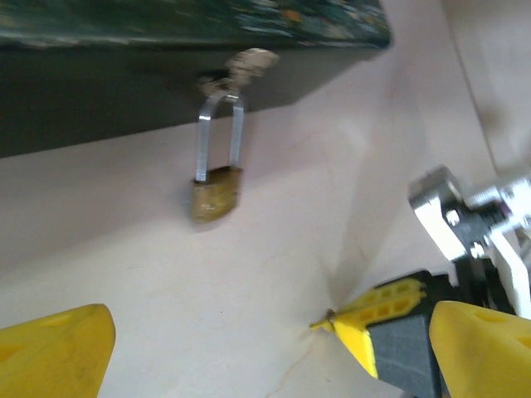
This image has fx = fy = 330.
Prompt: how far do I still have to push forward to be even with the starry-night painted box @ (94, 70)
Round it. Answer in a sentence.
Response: In the pointing direction, the distance still to close between the jaws and the starry-night painted box @ (94, 70) is 3 centimeters.

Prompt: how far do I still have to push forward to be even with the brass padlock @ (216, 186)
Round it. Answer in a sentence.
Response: In the pointing direction, the distance still to close between the jaws and the brass padlock @ (216, 186) is 9 centimeters.

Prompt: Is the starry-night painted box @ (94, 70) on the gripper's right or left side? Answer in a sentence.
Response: In the photo, the starry-night painted box @ (94, 70) is found to the left of the gripper.

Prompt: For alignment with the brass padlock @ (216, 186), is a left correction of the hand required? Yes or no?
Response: yes

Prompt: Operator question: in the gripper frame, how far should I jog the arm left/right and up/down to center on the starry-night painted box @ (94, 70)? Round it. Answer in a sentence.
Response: Aligning the claw with the starry-night painted box @ (94, 70) in the end effector's frame takes 5 centimeters to the left and 6 centimeters up.

